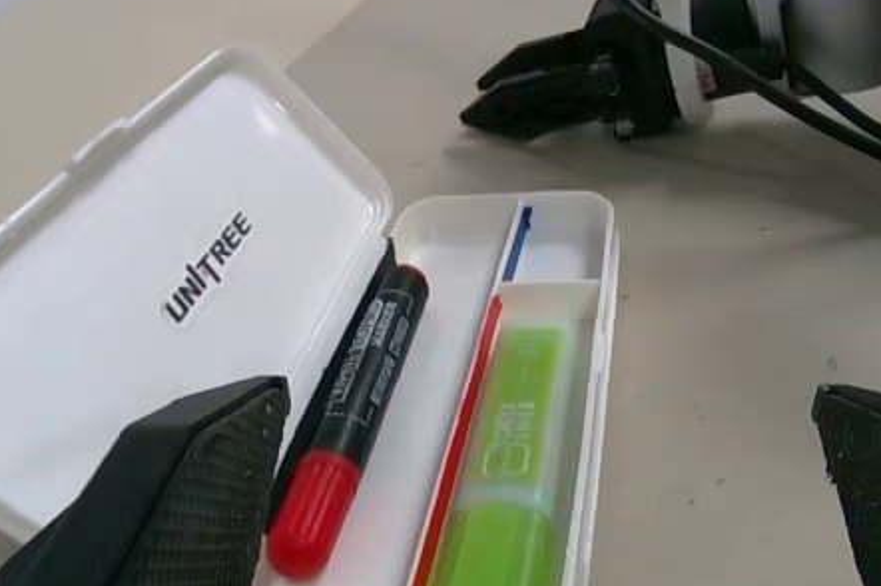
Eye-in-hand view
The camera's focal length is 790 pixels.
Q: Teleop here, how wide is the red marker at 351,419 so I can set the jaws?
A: approximately 0.6 in
